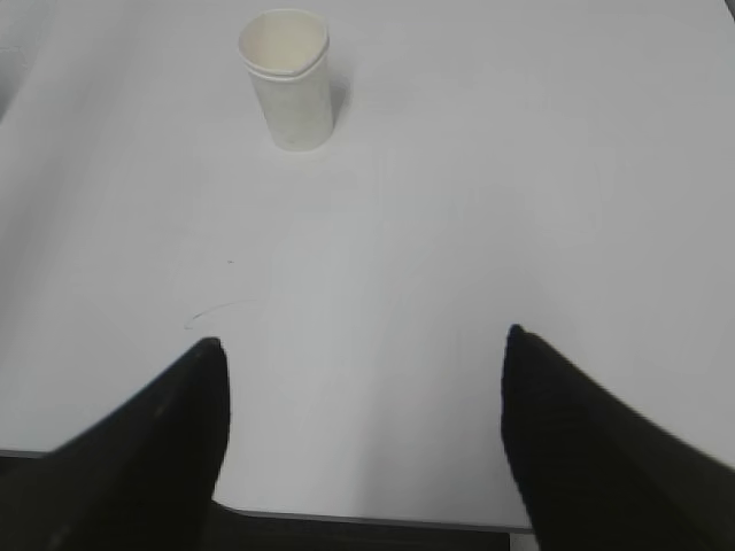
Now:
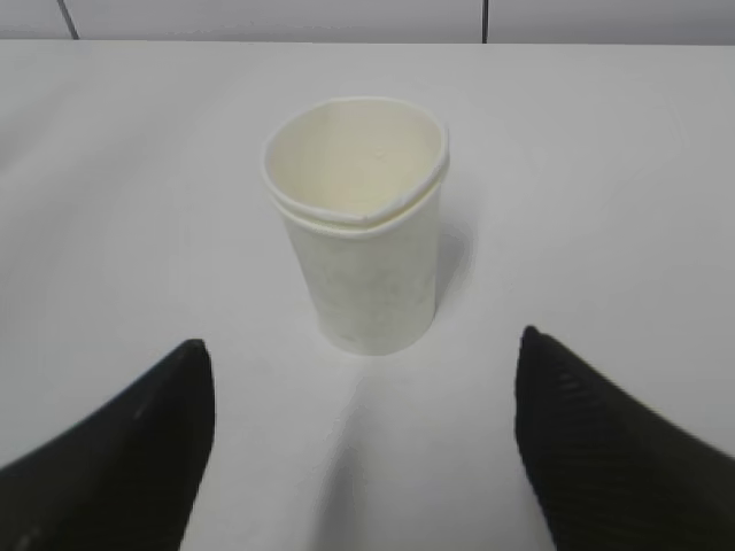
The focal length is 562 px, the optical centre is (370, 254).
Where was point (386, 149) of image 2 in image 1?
[296, 35]
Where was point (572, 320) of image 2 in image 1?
[403, 120]
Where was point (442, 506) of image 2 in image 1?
[345, 204]
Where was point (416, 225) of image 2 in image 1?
[317, 74]
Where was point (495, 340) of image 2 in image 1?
[365, 135]
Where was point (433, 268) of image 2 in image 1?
[329, 98]
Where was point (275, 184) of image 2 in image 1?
[246, 59]
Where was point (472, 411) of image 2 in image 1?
[356, 167]
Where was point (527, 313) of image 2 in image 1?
[381, 120]
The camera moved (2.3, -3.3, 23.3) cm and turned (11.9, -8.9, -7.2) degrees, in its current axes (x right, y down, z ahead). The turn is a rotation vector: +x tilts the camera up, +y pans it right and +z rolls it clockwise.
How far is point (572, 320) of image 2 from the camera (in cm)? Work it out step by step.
Same point in image 1: (403, 120)
Lens distortion: small
Without the rotation = (403, 120) rotated by (-11.9, 8.9, 7.2) degrees = (499, 248)
Disparity in x = 499 - 572 = -73 px
Pixels from centre = 499 - 370 = 129 px
Depth = (focal length × move right - pixels from centre × move ahead) / disparity = (562 × 2.3 - 129 × 23.3) / (-73) = (1292.6 - 3005.7) / (-73) = -1713.1 / (-73) = 23.5 cm
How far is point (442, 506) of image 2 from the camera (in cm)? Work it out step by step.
Same point in image 1: (345, 204)
Lens distortion: small
Without the rotation = (345, 204) rotated by (-11.9, 8.9, 7.2) degrees = (432, 324)
Disparity in y = 324 - 506 = -182 px
Pixels from centre = 324 - 254 = 70 px
Depth = (focal length × move down - pixels from centre × move ahead) / disparity = (562 × (-3.3) - 70 × 23.3) / (-182) = (-1854.6 - 1631) / (-182) = -3485.6 / (-182) = 19.2 cm
